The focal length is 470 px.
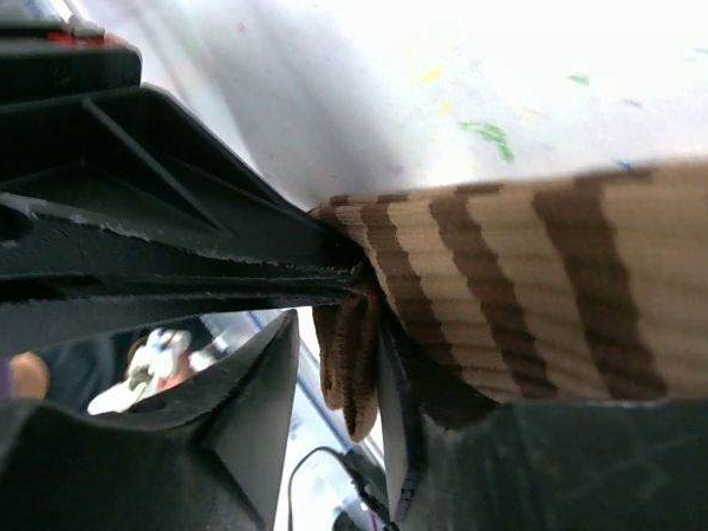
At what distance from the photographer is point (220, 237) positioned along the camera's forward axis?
11.3 centimetres

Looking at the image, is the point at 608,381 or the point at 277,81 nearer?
the point at 608,381

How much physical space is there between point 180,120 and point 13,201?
0.189 feet

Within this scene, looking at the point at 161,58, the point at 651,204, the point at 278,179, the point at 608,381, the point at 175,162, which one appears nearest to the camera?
the point at 651,204

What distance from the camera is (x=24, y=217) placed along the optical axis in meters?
0.085

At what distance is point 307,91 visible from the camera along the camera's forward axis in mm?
112

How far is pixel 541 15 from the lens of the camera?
0.059 metres

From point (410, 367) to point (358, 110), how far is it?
0.056 m

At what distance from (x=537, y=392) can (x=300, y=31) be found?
95 millimetres

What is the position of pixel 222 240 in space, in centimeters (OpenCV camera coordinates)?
(-3.2, -0.6, 11.2)

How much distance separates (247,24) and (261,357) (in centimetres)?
8.2

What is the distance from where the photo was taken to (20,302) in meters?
0.096

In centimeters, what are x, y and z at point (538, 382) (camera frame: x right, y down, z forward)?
(4.0, 2.6, 10.2)

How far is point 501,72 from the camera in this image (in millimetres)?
68

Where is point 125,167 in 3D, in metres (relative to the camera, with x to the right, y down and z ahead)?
(-0.057, -0.025, 0.116)

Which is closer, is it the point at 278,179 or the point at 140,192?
the point at 140,192

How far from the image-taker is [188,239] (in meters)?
0.105

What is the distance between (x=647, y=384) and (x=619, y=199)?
0.035m

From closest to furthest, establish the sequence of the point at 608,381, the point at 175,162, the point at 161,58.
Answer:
the point at 608,381 < the point at 175,162 < the point at 161,58

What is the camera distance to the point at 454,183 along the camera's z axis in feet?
0.298

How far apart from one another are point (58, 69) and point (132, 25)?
95 millimetres

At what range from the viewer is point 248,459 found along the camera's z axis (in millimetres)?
92

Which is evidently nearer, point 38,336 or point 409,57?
point 409,57
